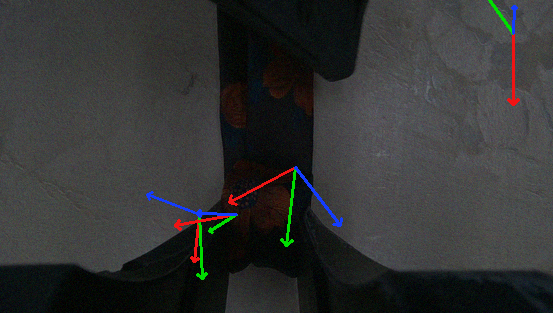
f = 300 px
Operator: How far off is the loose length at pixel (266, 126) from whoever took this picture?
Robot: 144 millimetres.
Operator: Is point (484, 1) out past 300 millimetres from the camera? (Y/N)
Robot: N.
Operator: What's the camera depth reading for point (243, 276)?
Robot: 156 millimetres.
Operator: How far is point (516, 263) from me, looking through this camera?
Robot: 159 millimetres.
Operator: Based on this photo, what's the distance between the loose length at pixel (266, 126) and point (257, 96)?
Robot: 15 millimetres.
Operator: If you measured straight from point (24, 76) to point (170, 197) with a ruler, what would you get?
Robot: 97 millimetres.
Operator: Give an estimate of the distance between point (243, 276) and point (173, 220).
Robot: 46 millimetres.
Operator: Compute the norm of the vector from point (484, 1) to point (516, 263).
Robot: 142 millimetres.
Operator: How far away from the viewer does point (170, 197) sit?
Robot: 156 millimetres.
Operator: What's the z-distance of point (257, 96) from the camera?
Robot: 142 millimetres.
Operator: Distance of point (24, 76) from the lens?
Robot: 154 millimetres.
